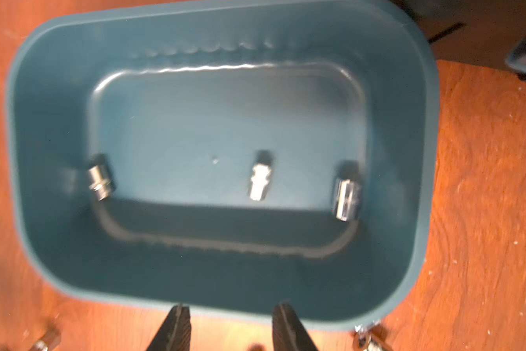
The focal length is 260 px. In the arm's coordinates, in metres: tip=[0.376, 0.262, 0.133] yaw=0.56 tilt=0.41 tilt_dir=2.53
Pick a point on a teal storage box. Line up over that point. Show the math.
Teal storage box: pixel (181, 92)
Going straight down, the gripper lands at: (262, 228)
Offset right in the picture ≈ -0.065 m
Offset up in the picture ≈ 0.099 m
Picture right, in the arm's axes = (cos(yaw), sin(yaw)) = (cos(0.56), sin(0.56)) = (0.847, 0.531)
Picture up, in the arm's axes = (-sin(yaw), cos(yaw)) = (-0.531, 0.847)
Move = offset right · picture right + offset up · picture up = -0.065 · (0.847, 0.531) + 0.099 · (-0.531, 0.847) = (-0.108, 0.049) m
Target = tip + move = (0.376, 0.262) + (-0.108, 0.049) = (0.268, 0.311) m
Length of the move = √((-0.108)² + 0.049²) = 0.119 m
Lined up before the move (within 0.02 m)? 0.119 ≥ 0.02, so no
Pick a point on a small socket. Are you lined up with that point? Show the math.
Small socket: pixel (48, 342)
Going straight down, the gripper lands at: (262, 228)
Offset right in the picture ≈ -0.205 m
Offset up in the picture ≈ -0.117 m
Picture right, in the arm's axes = (cos(yaw), sin(yaw)) = (cos(0.56), sin(0.56)) = (0.847, 0.531)
Picture up, in the arm's axes = (-sin(yaw), cos(yaw)) = (-0.531, 0.847)
Move = offset right · picture right + offset up · picture up = -0.205 · (0.847, 0.531) + (-0.117) · (-0.531, 0.847) = (-0.112, -0.208) m
Target = tip + move = (0.376, 0.262) + (-0.112, -0.208) = (0.264, 0.054) m
Length of the move = √((-0.112)² + (-0.208)²) = 0.236 m
Lined up (within 0.02 m)? 0.236 ≥ 0.02, so no
